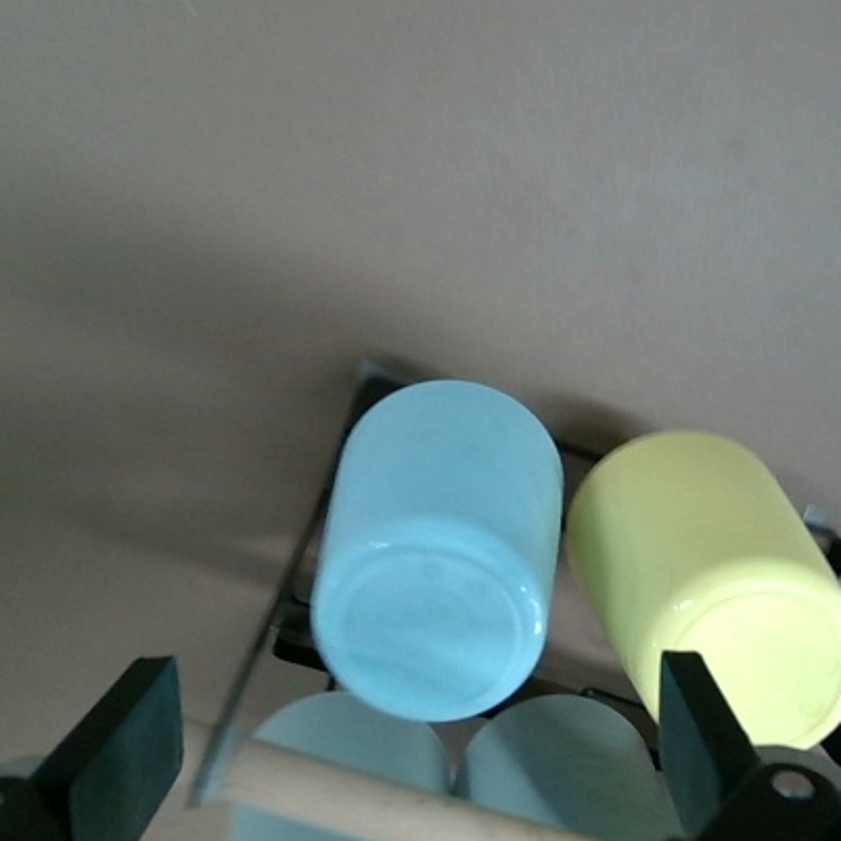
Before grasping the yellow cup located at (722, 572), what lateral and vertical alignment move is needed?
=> I'd say 7.1 cm right and 0.8 cm up.
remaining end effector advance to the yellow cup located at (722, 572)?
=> Roughly 3.4 cm ahead of the tips.
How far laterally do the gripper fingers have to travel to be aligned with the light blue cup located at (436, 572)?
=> Maybe 0.1 cm right.
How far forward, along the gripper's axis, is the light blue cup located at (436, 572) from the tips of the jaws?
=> About 3.1 cm along the axis.
